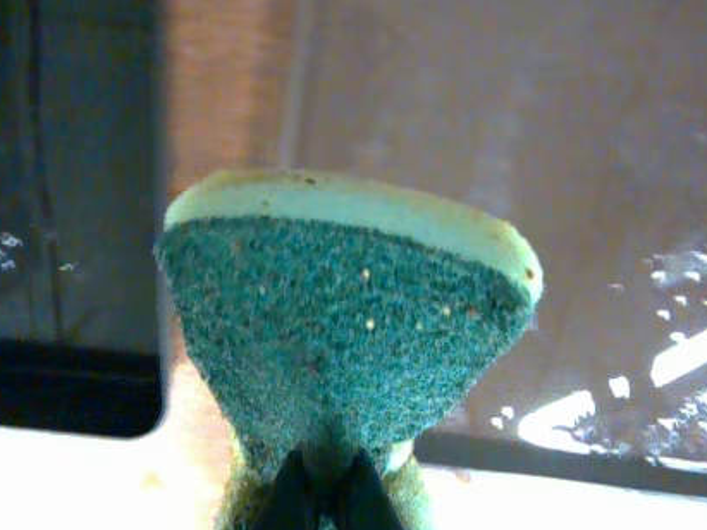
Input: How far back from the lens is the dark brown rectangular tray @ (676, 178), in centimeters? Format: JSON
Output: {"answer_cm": 27.4}
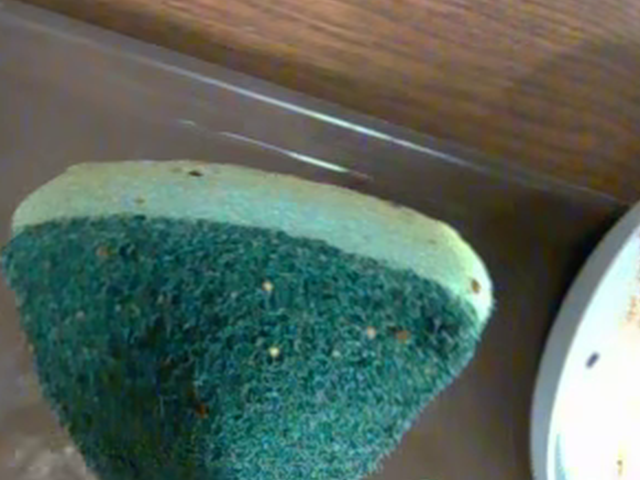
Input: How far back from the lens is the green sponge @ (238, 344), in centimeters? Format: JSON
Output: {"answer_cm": 8.3}
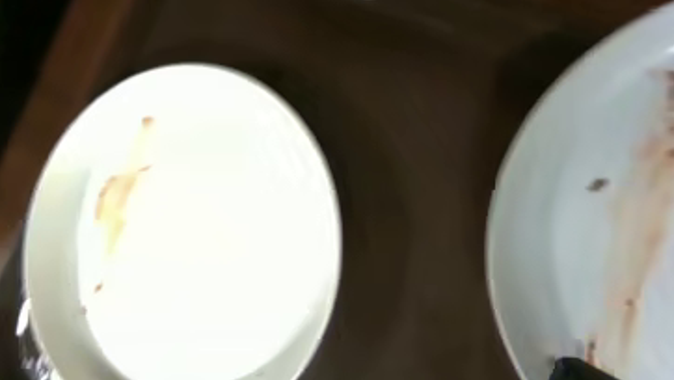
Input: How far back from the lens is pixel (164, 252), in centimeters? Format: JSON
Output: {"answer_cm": 31.3}
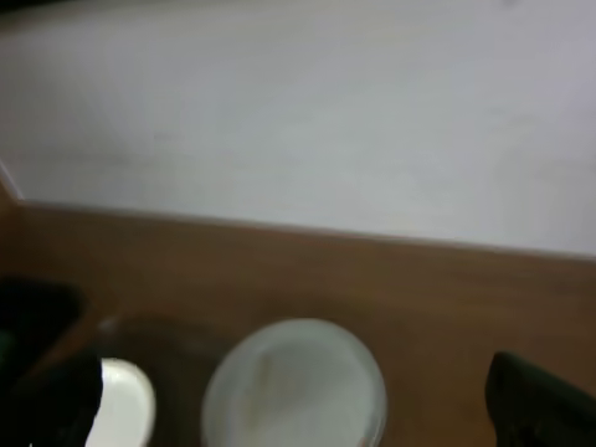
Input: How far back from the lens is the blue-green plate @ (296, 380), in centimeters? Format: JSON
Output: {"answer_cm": 44.7}
